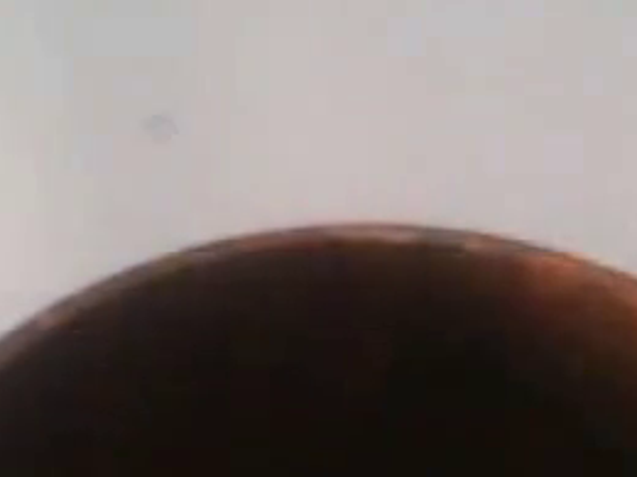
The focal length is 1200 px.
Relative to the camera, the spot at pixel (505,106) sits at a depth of 45.9 centimeters.
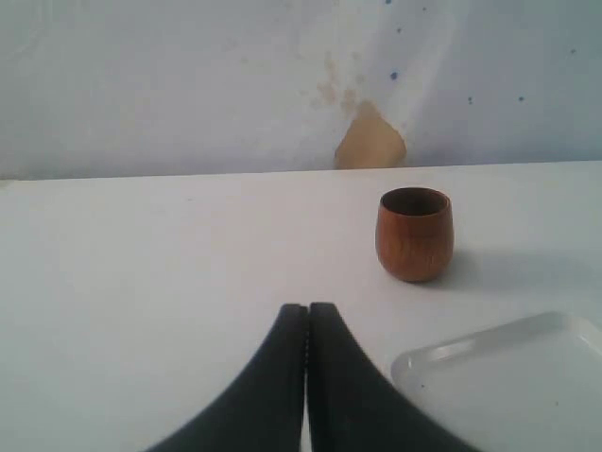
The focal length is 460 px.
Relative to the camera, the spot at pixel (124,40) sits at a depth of 62.0 centimeters.
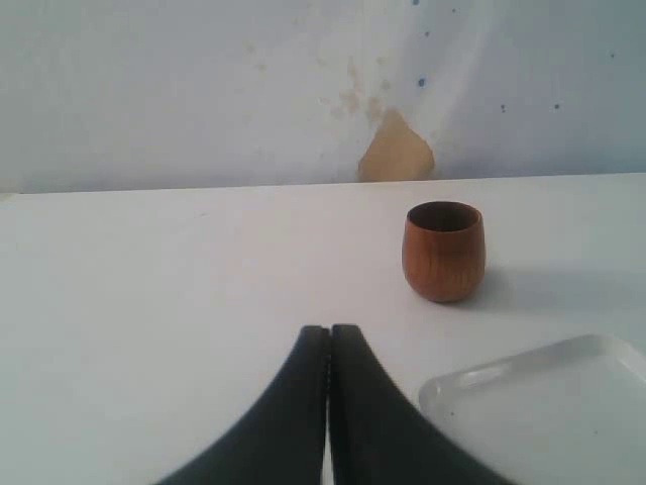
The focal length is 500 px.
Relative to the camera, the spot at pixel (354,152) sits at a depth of 69.8 centimeters.
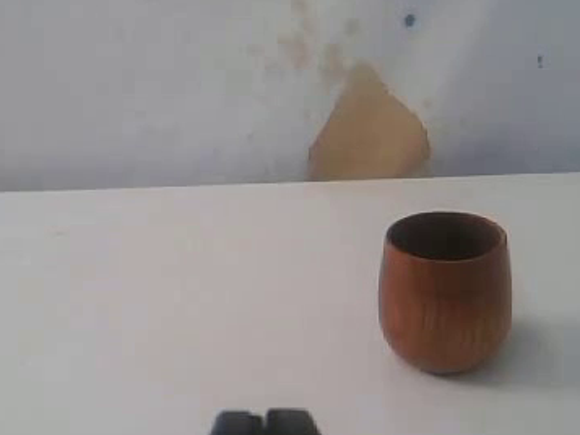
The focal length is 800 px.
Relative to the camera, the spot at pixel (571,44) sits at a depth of 66.3 centimeters.
